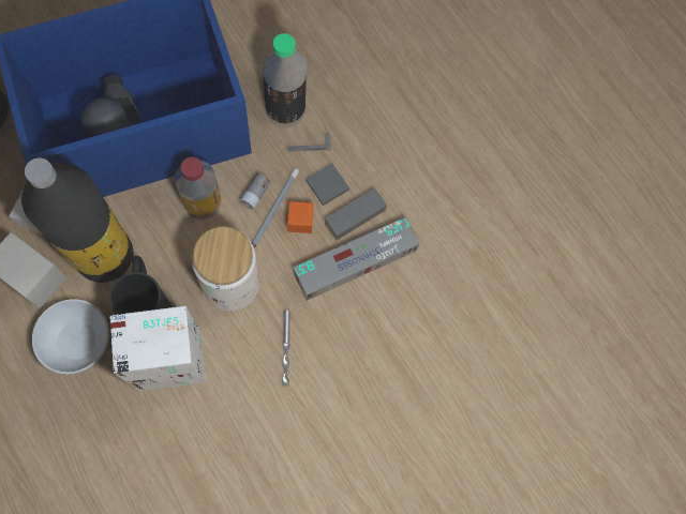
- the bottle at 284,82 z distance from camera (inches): 43.2
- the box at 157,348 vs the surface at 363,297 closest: box at 157,348
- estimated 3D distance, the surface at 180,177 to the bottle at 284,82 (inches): 7.8
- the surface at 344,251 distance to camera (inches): 44.6
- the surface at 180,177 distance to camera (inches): 42.5
